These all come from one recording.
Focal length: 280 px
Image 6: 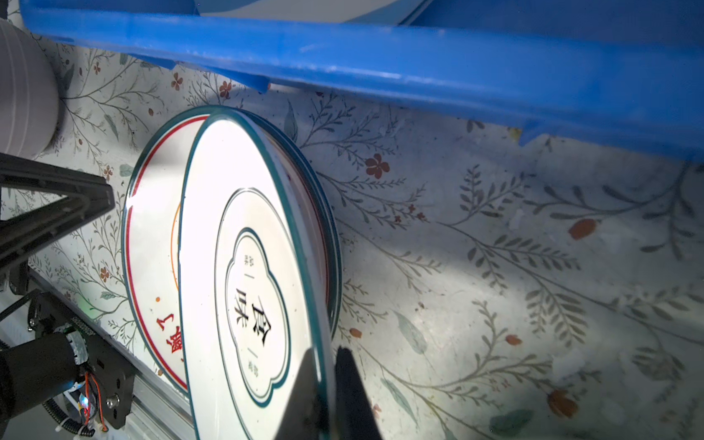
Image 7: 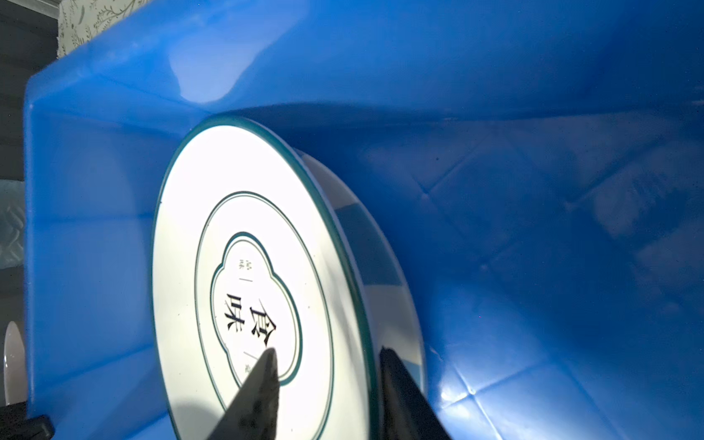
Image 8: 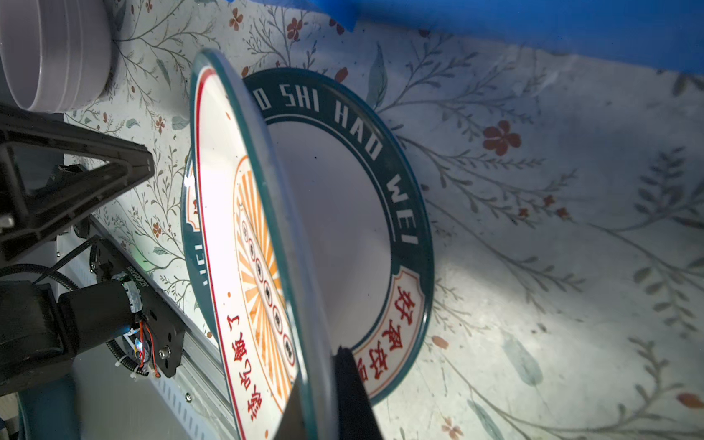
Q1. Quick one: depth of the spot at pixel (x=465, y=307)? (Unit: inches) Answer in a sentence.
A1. The spot at pixel (x=465, y=307) has a depth from the camera of 5.8 inches.

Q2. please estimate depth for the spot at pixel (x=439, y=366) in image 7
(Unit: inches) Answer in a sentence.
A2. The distance from the camera to the spot at pixel (x=439, y=366) in image 7 is 5.1 inches.

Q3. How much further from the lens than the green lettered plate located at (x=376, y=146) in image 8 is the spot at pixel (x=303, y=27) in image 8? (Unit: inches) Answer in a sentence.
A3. Measured from the camera, the spot at pixel (x=303, y=27) in image 8 sits behind the green lettered plate located at (x=376, y=146) in image 8 by 1.1 inches.

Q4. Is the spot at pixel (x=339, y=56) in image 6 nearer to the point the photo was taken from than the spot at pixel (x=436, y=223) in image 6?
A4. Yes.

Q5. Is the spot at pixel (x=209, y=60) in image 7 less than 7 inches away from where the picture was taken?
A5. Yes.

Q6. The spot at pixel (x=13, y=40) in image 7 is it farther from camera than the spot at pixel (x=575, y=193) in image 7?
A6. Yes.

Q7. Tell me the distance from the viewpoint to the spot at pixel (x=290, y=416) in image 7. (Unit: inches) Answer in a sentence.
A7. The spot at pixel (x=290, y=416) in image 7 has a depth from the camera of 5.4 inches.

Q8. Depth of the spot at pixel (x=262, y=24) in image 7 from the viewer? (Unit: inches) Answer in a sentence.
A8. From the lens, the spot at pixel (x=262, y=24) in image 7 is about 2.4 inches away.

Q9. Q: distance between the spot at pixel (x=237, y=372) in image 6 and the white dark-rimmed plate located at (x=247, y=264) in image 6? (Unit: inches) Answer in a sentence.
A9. The 3D distance between the spot at pixel (x=237, y=372) in image 6 and the white dark-rimmed plate located at (x=247, y=264) in image 6 comes to 2.7 inches.

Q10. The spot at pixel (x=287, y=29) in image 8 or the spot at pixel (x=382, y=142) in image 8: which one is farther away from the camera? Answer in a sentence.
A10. Between the spot at pixel (x=287, y=29) in image 8 and the spot at pixel (x=382, y=142) in image 8, the greater distance from the camera belongs to the spot at pixel (x=287, y=29) in image 8.

